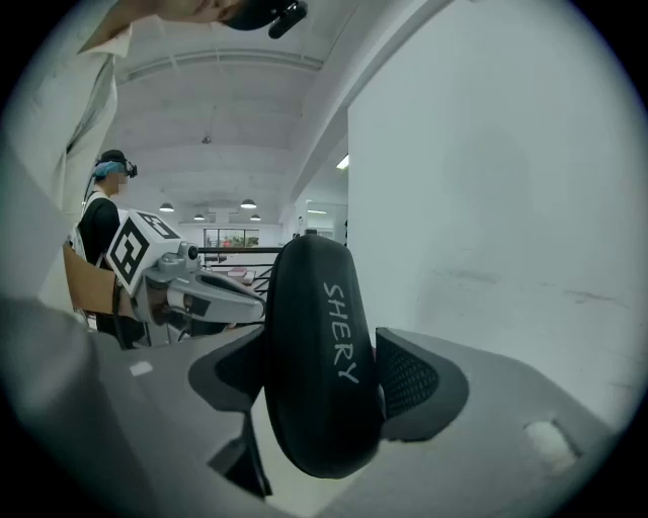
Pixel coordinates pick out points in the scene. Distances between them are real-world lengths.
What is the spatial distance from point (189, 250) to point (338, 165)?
3530 mm

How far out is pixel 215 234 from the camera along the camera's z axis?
5112mm

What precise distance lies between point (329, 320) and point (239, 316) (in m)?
0.114

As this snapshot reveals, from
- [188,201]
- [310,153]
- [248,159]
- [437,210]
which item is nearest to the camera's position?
[437,210]

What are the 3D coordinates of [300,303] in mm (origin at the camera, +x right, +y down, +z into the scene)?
(-16, 29, 92)

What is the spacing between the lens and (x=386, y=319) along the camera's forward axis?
0.614 meters

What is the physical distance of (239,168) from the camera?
12.795ft

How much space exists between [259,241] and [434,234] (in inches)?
227.56

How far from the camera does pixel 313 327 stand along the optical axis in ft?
0.278

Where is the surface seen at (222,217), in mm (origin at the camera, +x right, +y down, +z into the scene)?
(-3905, -1496, 5054)

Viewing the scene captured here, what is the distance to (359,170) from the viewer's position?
772mm

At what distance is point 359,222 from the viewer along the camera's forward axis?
2.643 feet

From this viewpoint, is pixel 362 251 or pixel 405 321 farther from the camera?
pixel 362 251

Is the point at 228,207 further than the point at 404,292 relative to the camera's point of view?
Yes

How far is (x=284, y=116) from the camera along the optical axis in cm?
215.4

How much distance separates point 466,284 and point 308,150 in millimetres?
1931

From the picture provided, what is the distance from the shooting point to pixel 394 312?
0.571 meters
